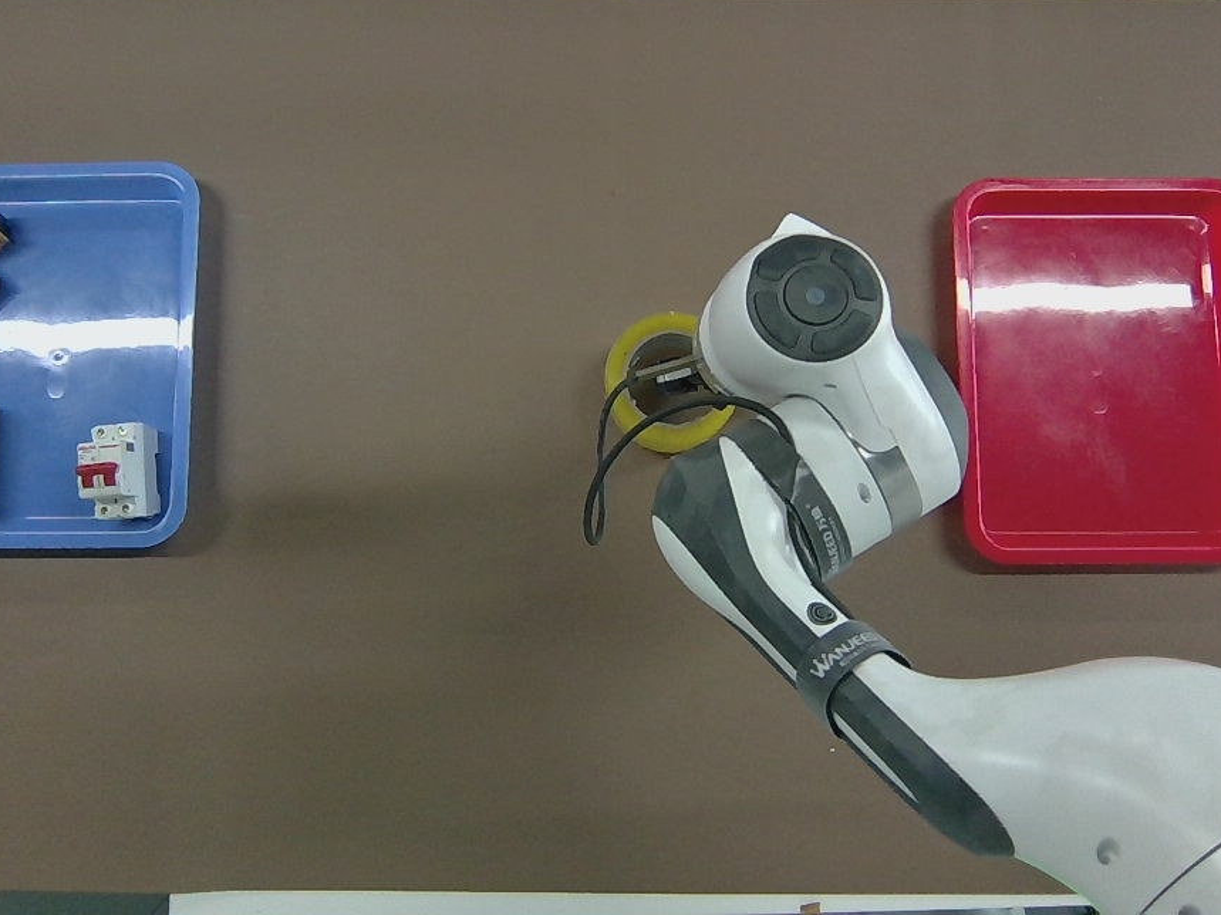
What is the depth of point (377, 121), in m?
0.886
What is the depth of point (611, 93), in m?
0.887
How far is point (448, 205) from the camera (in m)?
0.878
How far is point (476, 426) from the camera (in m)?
0.852
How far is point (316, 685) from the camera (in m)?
0.834
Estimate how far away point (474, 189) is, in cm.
88.1
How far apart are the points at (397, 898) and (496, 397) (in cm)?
42.9
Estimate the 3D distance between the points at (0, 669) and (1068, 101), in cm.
106.4
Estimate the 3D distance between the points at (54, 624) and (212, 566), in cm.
14.1
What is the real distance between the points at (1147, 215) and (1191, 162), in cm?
7.1
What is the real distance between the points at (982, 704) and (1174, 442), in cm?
55.3
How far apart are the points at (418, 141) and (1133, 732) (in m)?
0.728
